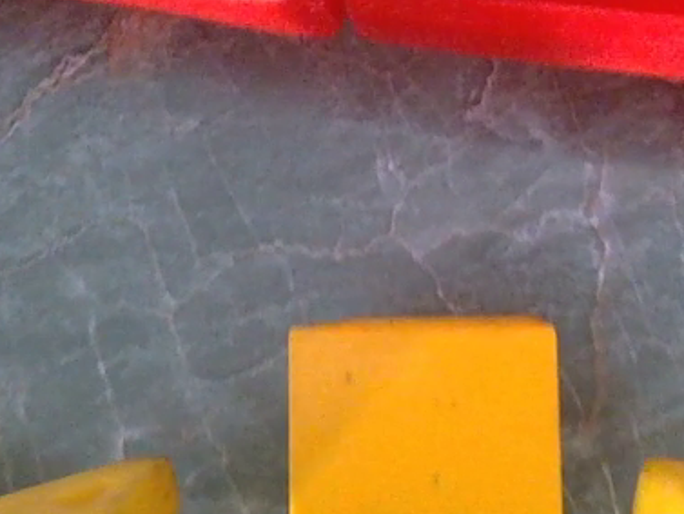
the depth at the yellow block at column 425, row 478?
0.082 metres

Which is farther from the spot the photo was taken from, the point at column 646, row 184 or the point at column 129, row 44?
The point at column 129, row 44

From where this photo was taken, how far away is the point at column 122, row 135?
0.127 metres

